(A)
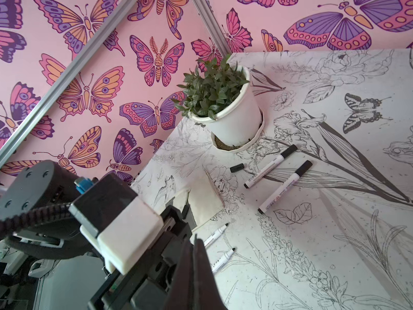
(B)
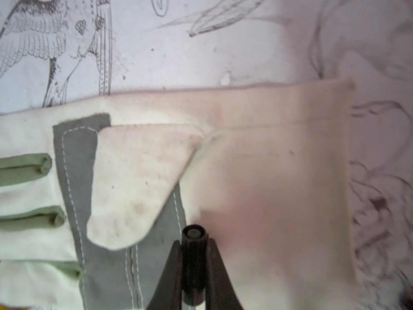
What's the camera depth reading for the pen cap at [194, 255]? Roughly 8.0 cm
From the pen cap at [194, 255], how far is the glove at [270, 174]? Roughly 5.3 cm
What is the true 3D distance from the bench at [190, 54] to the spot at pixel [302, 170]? Roughly 8.3 cm
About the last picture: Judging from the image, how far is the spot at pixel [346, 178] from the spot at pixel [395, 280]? Roughly 5.8 cm
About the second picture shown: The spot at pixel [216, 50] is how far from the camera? Roughly 9.3 cm
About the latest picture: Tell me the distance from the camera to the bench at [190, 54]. Roughly 9.4 cm
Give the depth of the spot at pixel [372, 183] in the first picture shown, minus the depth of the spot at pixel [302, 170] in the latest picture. 21.6 cm
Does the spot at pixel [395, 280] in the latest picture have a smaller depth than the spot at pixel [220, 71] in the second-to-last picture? Yes
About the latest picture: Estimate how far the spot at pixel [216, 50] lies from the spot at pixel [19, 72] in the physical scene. Roughly 13.1 cm
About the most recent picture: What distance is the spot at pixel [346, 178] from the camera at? Roughly 9.7 cm
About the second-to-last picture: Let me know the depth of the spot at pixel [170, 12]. Roughly 62.6 cm
